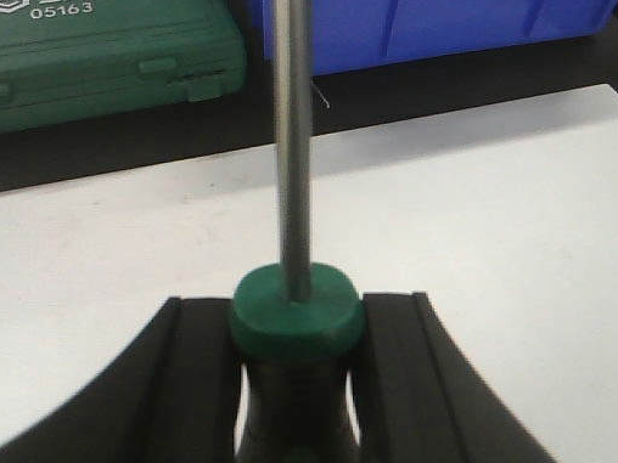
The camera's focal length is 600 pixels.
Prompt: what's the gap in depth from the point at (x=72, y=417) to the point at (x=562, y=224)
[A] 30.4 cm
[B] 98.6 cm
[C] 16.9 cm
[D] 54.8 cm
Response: D

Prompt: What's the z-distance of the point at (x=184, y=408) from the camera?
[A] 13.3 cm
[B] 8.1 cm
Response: B

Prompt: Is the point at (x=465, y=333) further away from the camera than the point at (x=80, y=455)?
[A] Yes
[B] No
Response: A

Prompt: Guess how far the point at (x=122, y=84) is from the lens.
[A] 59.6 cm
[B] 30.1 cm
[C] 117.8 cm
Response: A

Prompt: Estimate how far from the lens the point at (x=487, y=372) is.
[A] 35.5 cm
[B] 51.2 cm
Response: B

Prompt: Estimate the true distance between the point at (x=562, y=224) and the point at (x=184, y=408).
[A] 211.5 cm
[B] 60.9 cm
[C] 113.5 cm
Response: B

